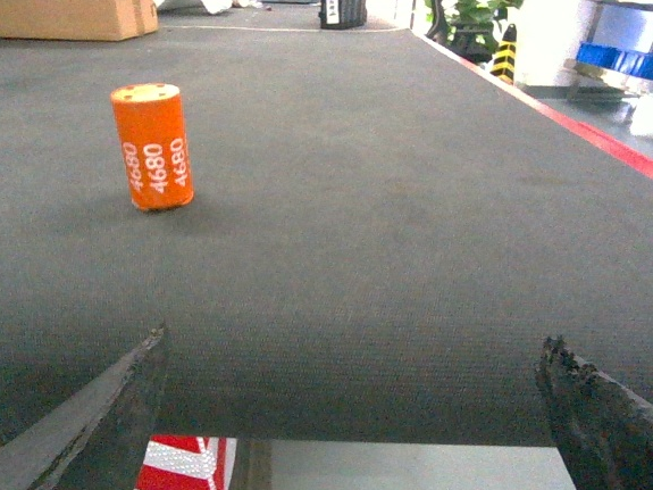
The estimated width of the orange cap is forty-three millimetres.
At full length, the orange cap measures close to eighty-four millimetres.
A string stretched from the orange cap to the black bin would measure one thousand two hundred eighty-four millimetres.
From the lens, the black bin is about one thousand three hundred seventy millimetres away.
